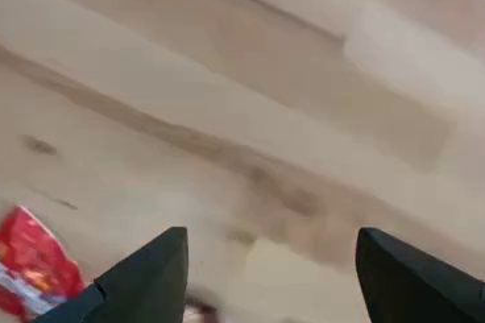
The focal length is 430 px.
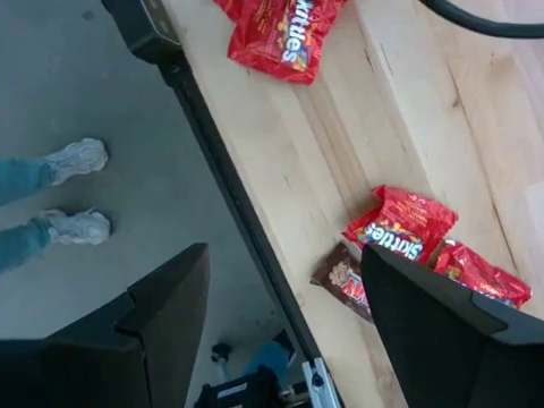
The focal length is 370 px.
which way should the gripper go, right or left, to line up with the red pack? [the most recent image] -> right
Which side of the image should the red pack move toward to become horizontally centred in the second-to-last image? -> right
